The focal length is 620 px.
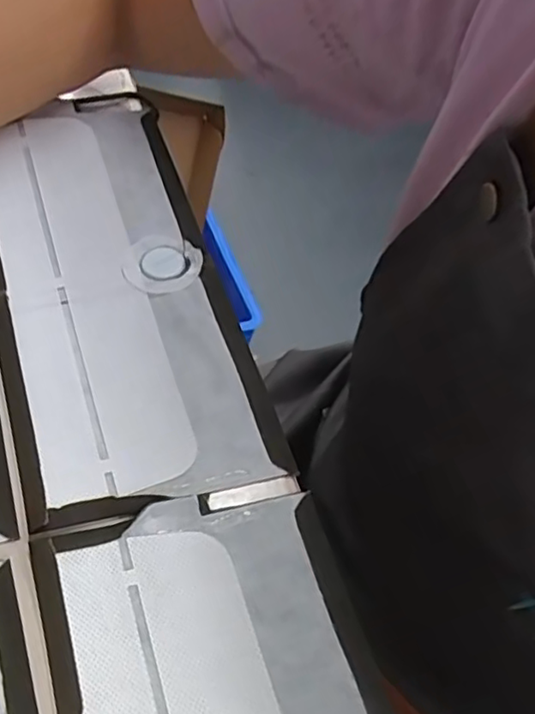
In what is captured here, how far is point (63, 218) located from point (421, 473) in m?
0.211

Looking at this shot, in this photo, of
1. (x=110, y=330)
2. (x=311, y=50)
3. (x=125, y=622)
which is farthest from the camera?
(x=311, y=50)

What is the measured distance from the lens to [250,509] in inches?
9.37

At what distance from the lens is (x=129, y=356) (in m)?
0.269

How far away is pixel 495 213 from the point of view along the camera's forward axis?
267 millimetres

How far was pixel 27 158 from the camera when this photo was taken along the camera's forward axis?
324mm

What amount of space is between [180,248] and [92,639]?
0.186 meters

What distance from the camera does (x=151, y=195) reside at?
1.072ft

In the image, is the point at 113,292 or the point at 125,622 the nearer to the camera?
the point at 125,622

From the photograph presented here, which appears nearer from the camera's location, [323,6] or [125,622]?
[125,622]

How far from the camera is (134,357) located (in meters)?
0.270

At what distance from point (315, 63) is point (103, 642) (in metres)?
0.270

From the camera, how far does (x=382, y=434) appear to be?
0.334 m

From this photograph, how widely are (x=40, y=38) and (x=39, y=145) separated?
0.051 meters

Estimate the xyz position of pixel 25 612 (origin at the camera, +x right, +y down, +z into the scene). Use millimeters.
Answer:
(-87, 92, 198)

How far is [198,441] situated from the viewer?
9.89 inches

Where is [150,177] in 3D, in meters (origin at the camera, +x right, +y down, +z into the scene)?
(-0.066, -0.090, 0.333)

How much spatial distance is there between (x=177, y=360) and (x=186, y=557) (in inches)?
3.52

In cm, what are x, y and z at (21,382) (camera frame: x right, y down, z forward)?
(-10.7, 1.2, 25.1)

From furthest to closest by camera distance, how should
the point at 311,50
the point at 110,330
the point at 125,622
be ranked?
the point at 311,50 > the point at 110,330 > the point at 125,622

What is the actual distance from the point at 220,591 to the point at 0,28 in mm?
261

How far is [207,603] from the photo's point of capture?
215 mm
